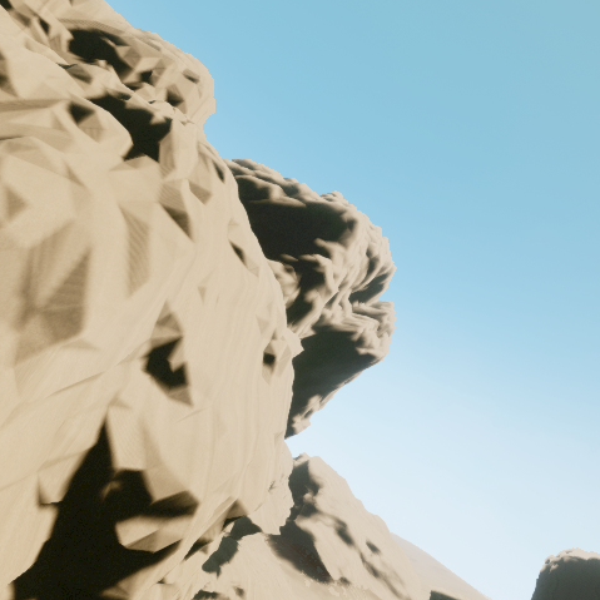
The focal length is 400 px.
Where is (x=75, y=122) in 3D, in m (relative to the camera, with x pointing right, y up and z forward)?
(-5.90, 4.70, 10.22)

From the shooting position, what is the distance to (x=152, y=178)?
33.8ft

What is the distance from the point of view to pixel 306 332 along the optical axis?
120 feet

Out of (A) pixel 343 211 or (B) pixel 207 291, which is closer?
(B) pixel 207 291

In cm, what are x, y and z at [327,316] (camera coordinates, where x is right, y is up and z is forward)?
(254, -148, 3779)

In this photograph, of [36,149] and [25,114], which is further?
[25,114]

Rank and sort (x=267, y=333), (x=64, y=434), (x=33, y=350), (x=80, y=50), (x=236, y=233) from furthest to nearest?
(x=80, y=50)
(x=267, y=333)
(x=236, y=233)
(x=64, y=434)
(x=33, y=350)

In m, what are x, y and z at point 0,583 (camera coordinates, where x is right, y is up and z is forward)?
(-4.90, -4.63, 6.36)

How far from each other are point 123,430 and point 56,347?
3.18m

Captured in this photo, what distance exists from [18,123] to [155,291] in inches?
197

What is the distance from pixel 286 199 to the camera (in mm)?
32256

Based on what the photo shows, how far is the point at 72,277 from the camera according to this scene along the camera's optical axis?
6.53 m

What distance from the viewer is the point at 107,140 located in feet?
34.0

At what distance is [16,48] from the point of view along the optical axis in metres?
10.6

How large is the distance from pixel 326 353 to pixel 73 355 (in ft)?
113

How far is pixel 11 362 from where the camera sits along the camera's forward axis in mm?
5293

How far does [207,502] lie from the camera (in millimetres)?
9690

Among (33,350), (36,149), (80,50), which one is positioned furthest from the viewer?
(80,50)

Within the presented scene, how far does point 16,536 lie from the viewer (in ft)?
21.7

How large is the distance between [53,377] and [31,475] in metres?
2.26

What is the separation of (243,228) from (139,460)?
7319 mm

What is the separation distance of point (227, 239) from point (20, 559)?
8533 millimetres
